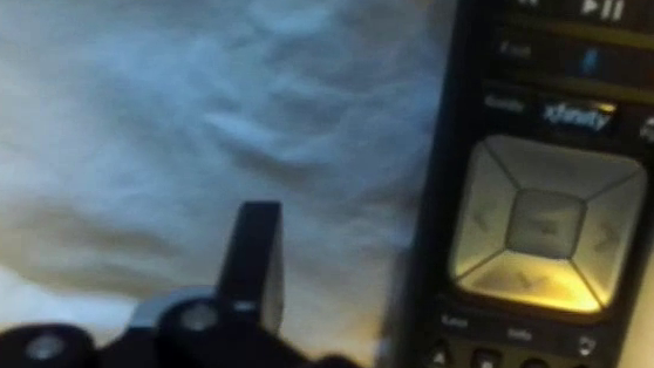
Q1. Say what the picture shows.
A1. A blurry close-up shows a black TV remote against a pale, crumpled surface, with part of a dark gripper at the lower left.

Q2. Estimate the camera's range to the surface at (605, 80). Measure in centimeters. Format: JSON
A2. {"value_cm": 15.4}

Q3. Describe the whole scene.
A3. A black Xfinity remote with a silver directional pad stands out on the right, partly cut off by the frame. Behind it is a pale, wrinkled surface that looks like fabric, lit in bluish and warm tones. Dark gripper parts reach in from the bottom left, and the image is somewhat blurry.

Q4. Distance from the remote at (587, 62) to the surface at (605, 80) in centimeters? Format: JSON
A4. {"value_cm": 0.5}

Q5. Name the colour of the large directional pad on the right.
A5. Silver-grey, with a yellowish glow

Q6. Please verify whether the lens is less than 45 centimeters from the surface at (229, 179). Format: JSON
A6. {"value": true}

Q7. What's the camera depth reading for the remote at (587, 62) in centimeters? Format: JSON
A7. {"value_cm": 15.3}

